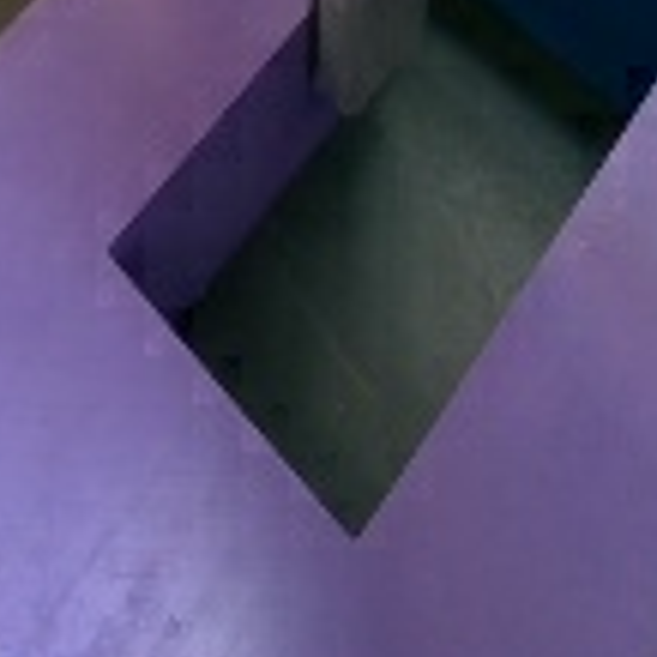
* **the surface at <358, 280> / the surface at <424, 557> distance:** 4.3 cm
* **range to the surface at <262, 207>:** 15.1 cm
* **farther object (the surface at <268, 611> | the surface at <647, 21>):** the surface at <647, 21>
